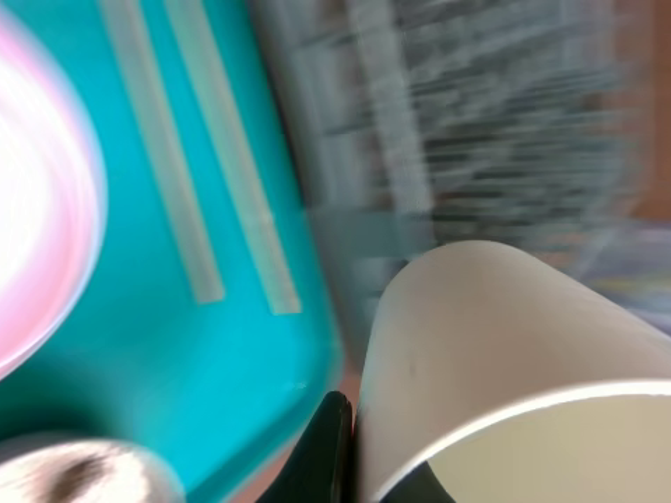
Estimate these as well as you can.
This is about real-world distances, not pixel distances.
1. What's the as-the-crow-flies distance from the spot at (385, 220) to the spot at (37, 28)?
0.202m.
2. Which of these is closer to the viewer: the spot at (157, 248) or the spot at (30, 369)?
The spot at (30, 369).
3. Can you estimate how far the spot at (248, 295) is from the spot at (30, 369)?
0.130m.
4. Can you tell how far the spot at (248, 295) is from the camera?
0.319m.
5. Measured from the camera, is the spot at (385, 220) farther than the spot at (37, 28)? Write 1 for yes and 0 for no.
1
